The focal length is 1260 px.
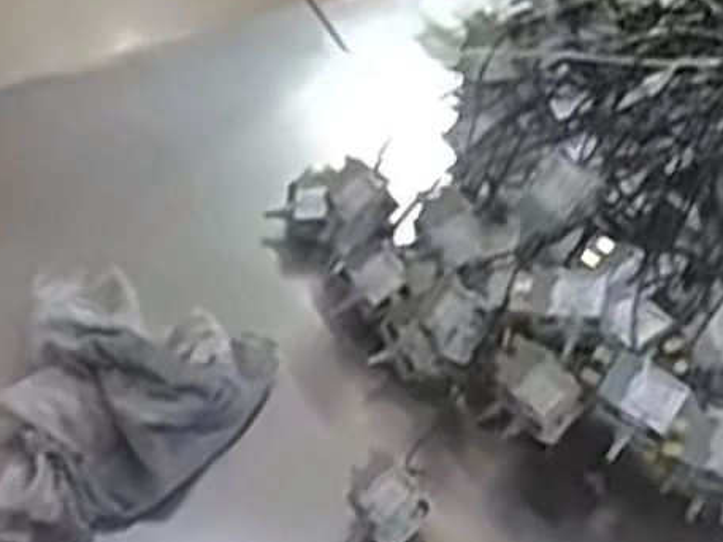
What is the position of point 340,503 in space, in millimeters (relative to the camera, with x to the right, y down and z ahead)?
(-12, 135, 732)

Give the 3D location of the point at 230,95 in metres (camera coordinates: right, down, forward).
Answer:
(-0.122, -0.163, 1.173)

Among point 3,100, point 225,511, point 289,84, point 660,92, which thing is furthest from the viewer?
point 289,84

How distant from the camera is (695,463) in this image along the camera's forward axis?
2.184 ft

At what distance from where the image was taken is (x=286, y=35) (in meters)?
1.17

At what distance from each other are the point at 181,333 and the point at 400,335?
13.8 cm

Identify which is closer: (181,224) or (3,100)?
(3,100)

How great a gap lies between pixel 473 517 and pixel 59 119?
1.820 ft

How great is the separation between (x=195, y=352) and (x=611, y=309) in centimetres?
25.2

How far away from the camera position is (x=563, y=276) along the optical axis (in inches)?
28.62

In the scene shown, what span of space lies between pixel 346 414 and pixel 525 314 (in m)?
0.14

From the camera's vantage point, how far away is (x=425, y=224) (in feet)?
2.60

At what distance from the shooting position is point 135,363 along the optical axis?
748 mm

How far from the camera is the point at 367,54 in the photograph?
46.26 inches

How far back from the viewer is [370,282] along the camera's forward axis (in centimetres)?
80.5

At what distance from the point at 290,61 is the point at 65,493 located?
574mm

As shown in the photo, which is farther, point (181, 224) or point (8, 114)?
point (181, 224)

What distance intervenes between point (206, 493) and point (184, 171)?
49.9 cm

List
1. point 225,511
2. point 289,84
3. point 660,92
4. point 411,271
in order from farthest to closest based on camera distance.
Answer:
point 289,84, point 660,92, point 411,271, point 225,511

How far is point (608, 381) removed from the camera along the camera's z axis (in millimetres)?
687

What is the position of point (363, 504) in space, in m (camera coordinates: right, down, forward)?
(0.001, 0.130, 0.698)

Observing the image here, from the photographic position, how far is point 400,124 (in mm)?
1187

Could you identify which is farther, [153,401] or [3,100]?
[3,100]
